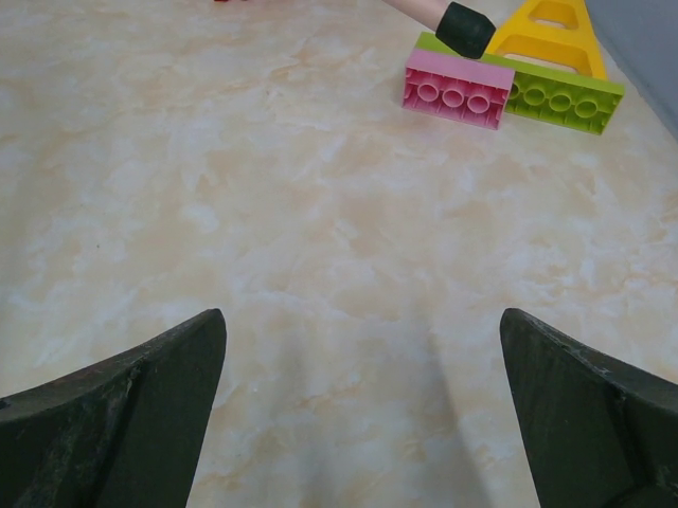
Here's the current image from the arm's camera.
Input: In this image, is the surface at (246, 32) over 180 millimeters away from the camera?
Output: yes
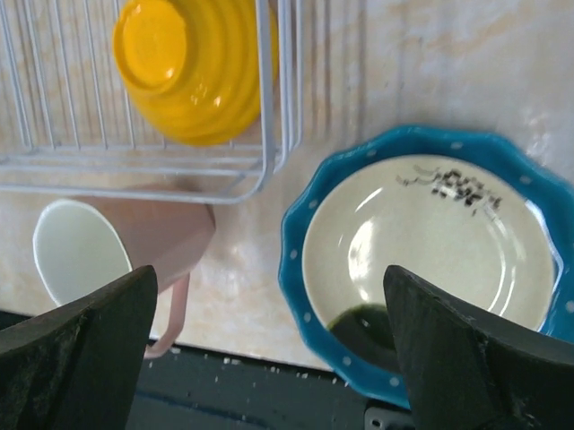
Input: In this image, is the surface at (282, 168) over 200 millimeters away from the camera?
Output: yes
